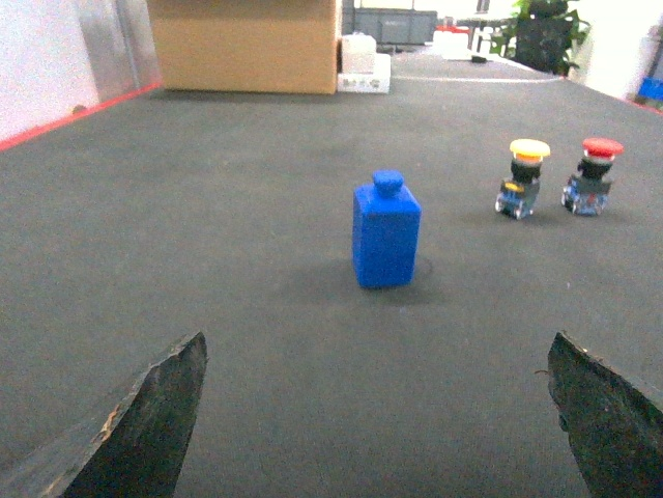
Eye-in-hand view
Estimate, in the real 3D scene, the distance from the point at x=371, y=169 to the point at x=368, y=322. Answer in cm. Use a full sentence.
The direct distance between the point at x=371, y=169 and the point at x=368, y=322 works out to 33.6 cm.
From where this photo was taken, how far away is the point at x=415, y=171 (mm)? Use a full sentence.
The point at x=415, y=171 appears at a camera distance of 594 mm.
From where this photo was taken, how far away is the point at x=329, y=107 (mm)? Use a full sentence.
From the lens, the point at x=329, y=107 is about 955 mm away.
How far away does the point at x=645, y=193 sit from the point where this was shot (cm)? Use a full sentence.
Along the camera's viewing axis, the point at x=645, y=193 is 53.2 cm out.
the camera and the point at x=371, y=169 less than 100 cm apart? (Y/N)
Y
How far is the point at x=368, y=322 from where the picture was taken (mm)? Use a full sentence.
From where the picture was taken, the point at x=368, y=322 is about 316 mm away.
